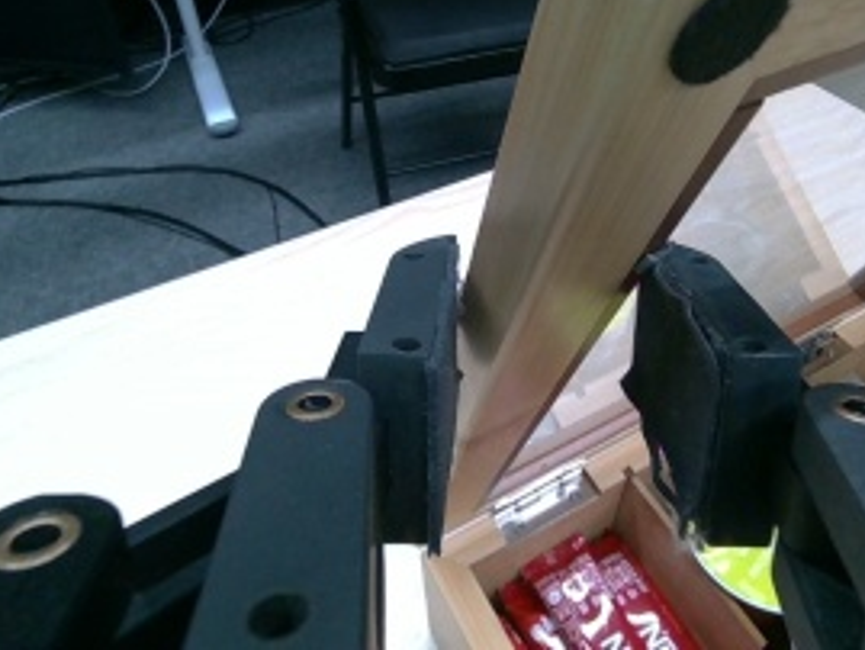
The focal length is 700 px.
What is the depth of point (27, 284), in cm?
127.9
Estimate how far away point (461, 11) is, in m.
1.186
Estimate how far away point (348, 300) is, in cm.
41.6
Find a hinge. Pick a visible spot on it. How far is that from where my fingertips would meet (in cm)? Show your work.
Where the fingertips would meet: at (551, 310), depth ≈ 11.4 cm
Hinge: at (522, 513), depth ≈ 24.4 cm
Forward = object depth - fingertip depth = 24.4 - 11.4 = 13.0 cm
Right of the fingertips ≈ 0.1 cm
Down from the fingertips ≈ 8.0 cm
Total distance = √(forward² + right² + down²) = √(13.0² + 0.1² + 8.0²) = 15.3 cm
